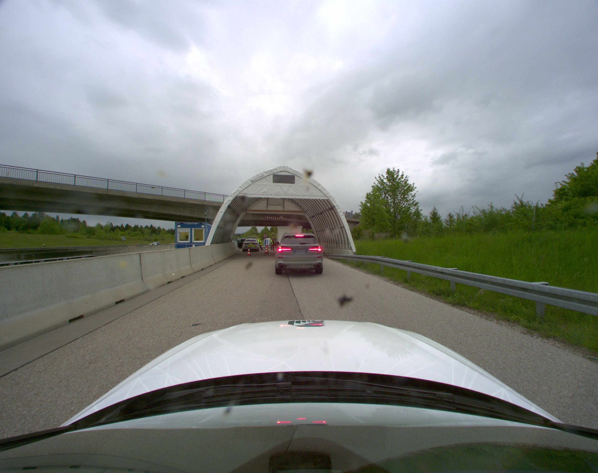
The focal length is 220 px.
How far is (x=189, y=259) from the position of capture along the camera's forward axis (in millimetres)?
10069

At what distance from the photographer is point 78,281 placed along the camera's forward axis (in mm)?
4588

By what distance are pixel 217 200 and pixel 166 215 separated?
9.08 meters

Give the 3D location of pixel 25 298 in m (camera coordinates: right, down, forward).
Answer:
(-4.52, 1.02, 3.65)

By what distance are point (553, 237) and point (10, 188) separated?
3868cm

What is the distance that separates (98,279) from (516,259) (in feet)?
33.7

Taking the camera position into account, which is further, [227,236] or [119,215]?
[119,215]

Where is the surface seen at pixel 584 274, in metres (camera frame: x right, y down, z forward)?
(6.30, 0.87, 5.02)

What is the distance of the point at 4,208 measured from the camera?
27.7 meters

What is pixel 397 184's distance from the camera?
29595 mm

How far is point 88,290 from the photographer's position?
15.8 ft

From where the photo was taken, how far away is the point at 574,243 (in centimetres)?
591

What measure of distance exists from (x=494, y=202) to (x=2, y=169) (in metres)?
39.8

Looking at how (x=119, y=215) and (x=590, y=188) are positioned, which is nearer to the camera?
(x=590, y=188)

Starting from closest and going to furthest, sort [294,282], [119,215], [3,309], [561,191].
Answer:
[3,309] → [294,282] → [561,191] → [119,215]

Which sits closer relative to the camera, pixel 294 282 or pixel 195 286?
pixel 195 286

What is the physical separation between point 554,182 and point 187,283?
22.1 metres

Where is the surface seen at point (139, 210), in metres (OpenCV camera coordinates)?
(-20.53, -3.03, 27.99)

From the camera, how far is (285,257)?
8.66m

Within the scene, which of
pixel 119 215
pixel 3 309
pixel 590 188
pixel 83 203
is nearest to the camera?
pixel 3 309

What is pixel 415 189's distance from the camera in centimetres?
3187

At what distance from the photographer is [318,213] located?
73.4ft

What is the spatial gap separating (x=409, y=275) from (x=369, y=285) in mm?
1901
